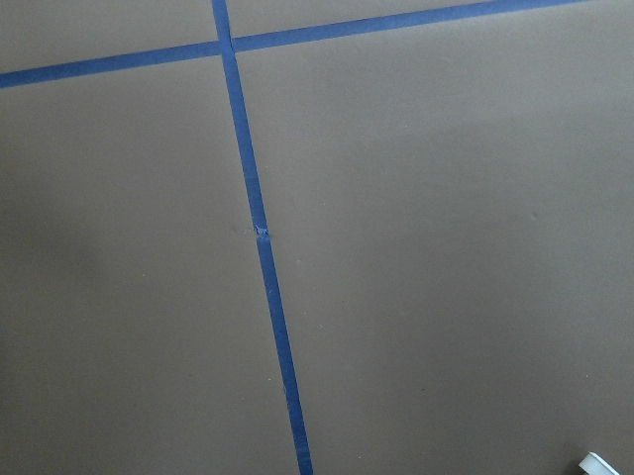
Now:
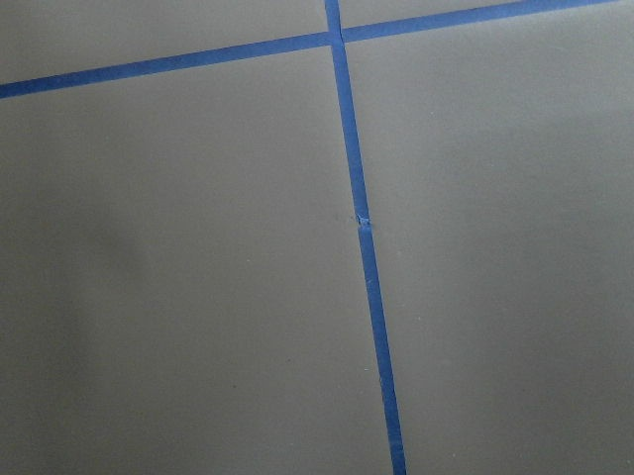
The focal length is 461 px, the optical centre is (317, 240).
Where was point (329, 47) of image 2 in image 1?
[219, 57]
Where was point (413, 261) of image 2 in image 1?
[312, 270]
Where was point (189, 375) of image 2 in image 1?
[86, 396]
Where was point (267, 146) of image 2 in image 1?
[160, 158]
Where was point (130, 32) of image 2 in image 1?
[6, 40]
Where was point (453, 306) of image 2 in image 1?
[353, 312]
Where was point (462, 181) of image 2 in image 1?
[357, 189]
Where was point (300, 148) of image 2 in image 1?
[194, 160]
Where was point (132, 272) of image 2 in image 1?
[19, 293]
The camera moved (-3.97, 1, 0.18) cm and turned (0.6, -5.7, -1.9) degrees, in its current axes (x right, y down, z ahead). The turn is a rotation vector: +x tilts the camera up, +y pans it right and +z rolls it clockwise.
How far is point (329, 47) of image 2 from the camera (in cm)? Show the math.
Match in image 1: (219, 57)
Lens distortion: small
Corrected for the turn = (219, 57) rotated by (-0.6, 5.7, 1.9) degrees = (272, 63)
Shift in x = 272 − 329 = -57 px
Pixels from centre = 272 − 317 = -45 px
Depth = (focal length × move right − pixels from centre × move ahead) / shift = (461 × (-3.97) − (-45) × 0.18) / (-57) = (-1830.17 − (-8.1)) / (-57) = -1822.07 / (-57) = 32.0 cm
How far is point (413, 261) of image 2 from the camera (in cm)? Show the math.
Match in image 1: (312, 270)
Lens distortion: small
Corrected for the turn = (312, 270) rotated by (-0.6, 5.7, 1.9) degrees = (357, 276)
Shift in x = 357 − 413 = -56 px
Pixels from centre = 357 − 317 = 40 px
Depth = (focal length × move right − pixels from centre × move ahead) / shift = (461 × (-3.97) − 40 × 0.18) / (-56) = (-1830.17 − 7.2) / (-56) = -1837.37 / (-56) = 32.8 cm
